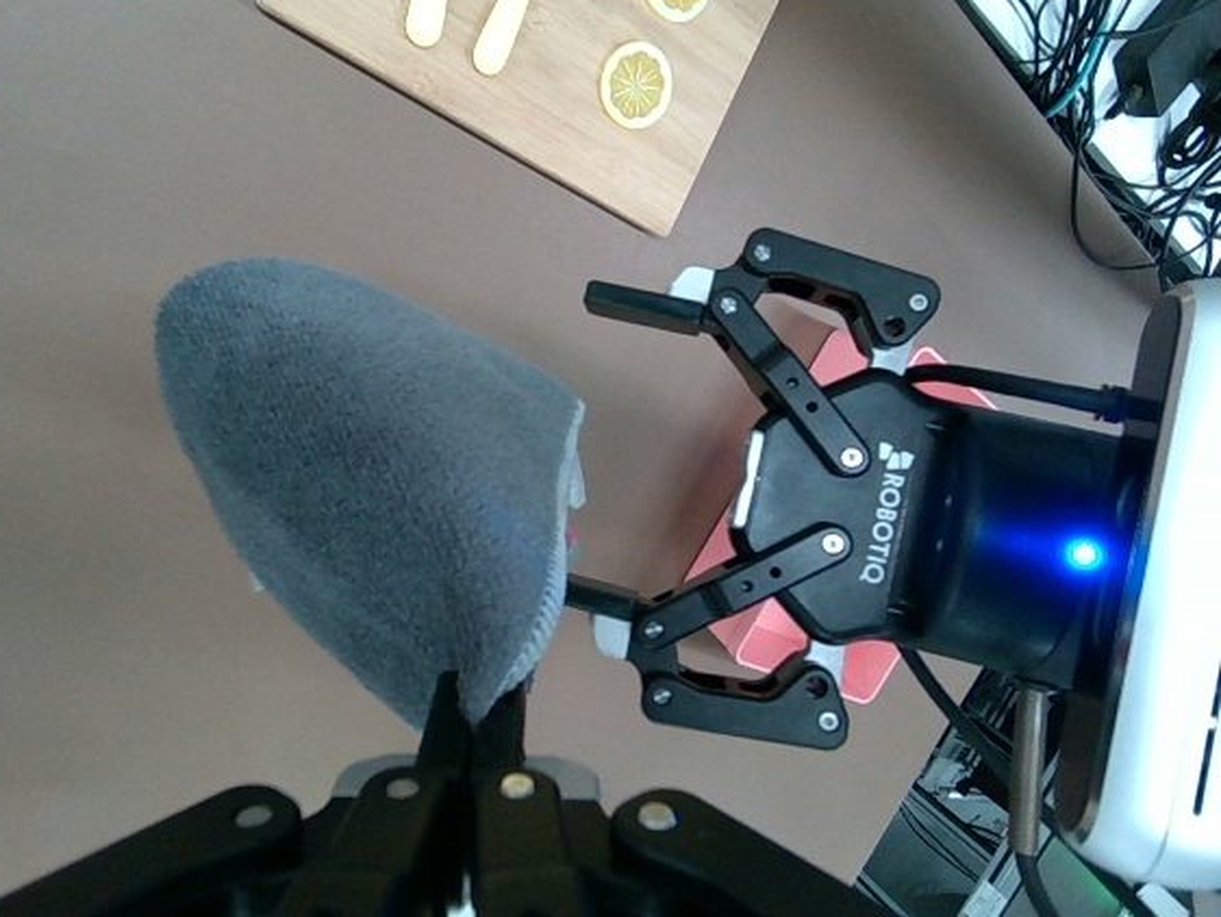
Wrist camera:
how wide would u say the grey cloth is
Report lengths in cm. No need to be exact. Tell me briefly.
Around 7 cm across.

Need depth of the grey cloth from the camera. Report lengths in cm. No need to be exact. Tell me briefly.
Roughly 16 cm from the viewpoint.

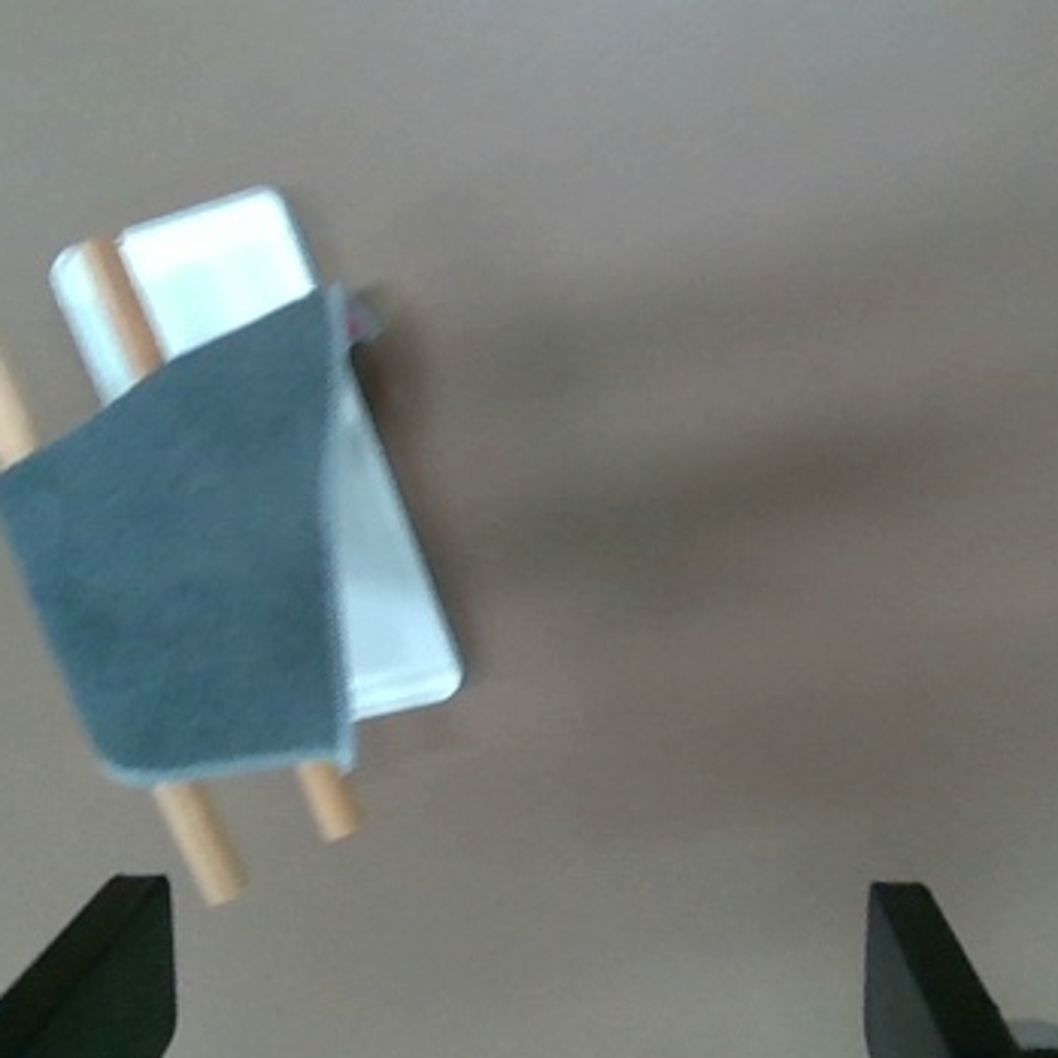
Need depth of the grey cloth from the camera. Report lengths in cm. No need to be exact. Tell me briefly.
Roughly 40 cm from the viewpoint.

